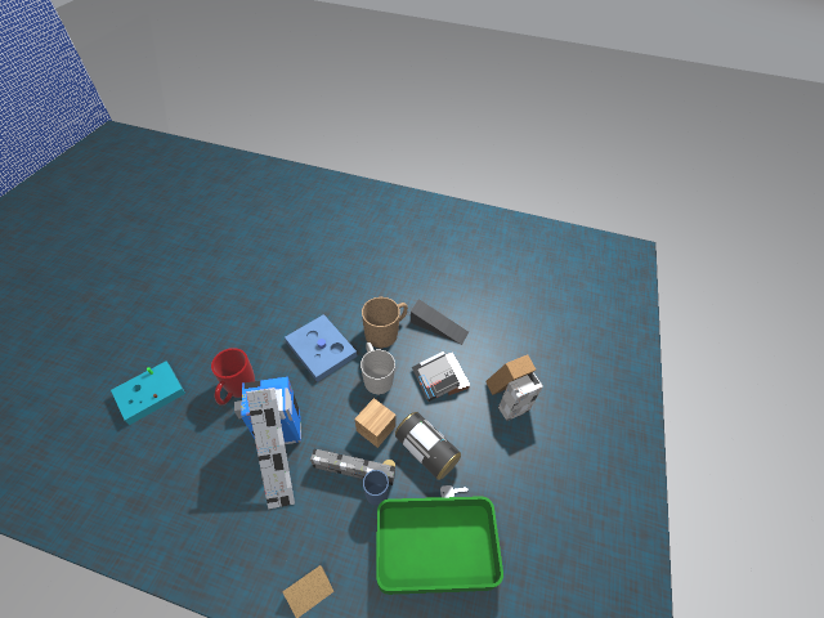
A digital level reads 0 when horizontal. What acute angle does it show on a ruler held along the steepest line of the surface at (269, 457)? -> ~52 deg
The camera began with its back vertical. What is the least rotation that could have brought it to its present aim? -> ~52 deg
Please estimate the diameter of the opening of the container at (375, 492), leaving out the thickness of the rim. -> ~4.1 centimeters
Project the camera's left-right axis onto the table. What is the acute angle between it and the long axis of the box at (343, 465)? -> ~12 deg
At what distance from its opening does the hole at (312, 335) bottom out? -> ~0.7 centimeters
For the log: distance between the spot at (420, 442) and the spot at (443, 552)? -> ~19.0 centimeters
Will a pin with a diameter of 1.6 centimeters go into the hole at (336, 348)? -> yes
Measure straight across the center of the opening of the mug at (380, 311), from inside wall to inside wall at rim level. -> ~8.0 centimeters
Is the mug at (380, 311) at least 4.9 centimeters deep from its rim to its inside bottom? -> yes
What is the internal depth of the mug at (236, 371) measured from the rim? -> ~8.8 centimeters
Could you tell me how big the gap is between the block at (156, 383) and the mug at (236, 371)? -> ~8.1 centimeters
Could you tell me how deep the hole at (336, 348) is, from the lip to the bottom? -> ~1.6 centimeters
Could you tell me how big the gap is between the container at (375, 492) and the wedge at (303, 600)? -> ~12.7 centimeters
